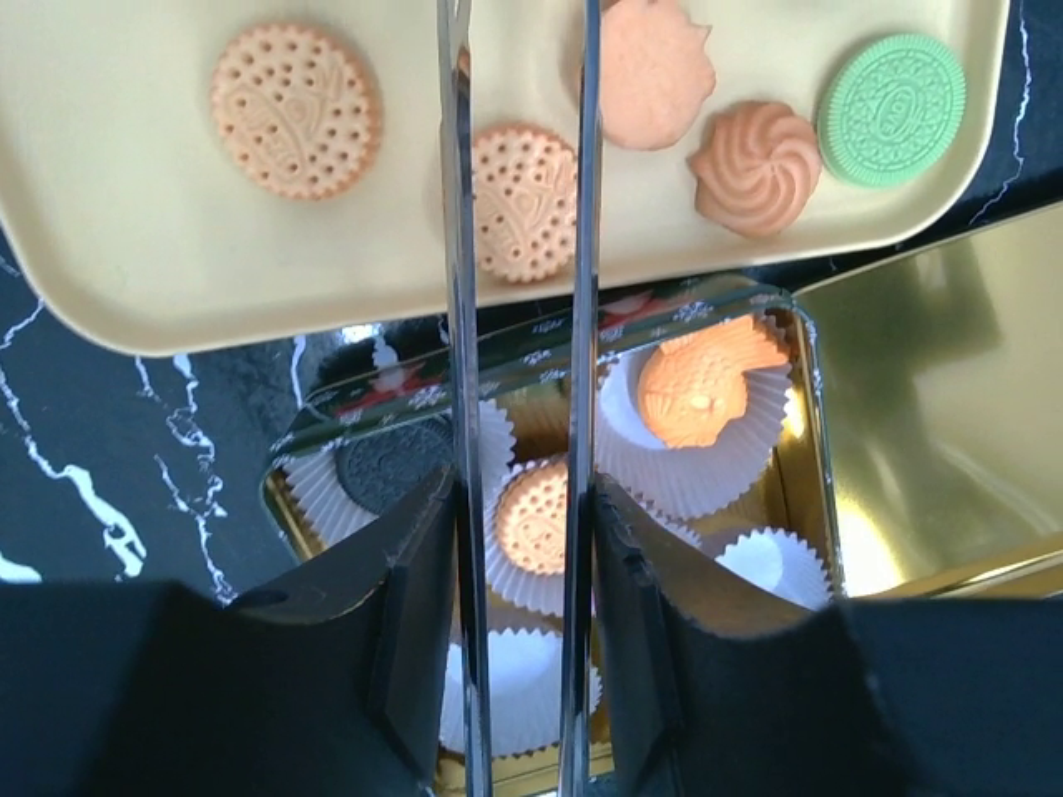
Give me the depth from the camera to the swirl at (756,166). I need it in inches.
around 7.9in
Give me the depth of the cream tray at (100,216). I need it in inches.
around 8.1in
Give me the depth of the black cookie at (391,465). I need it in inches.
around 9.0in
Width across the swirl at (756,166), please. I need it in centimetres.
around 4.0cm
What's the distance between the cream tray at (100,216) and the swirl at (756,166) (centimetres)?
around 20.8cm
